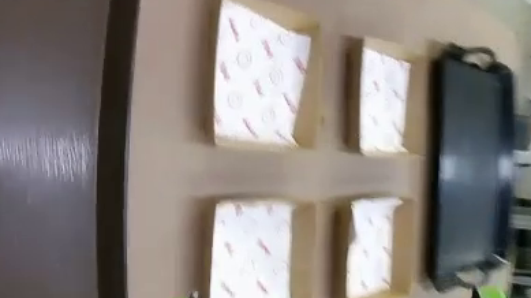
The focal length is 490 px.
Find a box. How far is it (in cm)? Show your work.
Pixel: (268, 43)
Opposite edges: (264, 148), (267, 2)
Size in the image = √((267 − 264)² + (148 − 2)²) = 146 px
True size ≈ 15.5 cm
Depth = focal length × true size ÷ size in the image = 490 × 15.5 ÷ 146 = 52.0 cm
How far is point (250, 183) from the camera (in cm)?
50.2
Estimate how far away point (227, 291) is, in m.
0.482
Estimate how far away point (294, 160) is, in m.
0.545
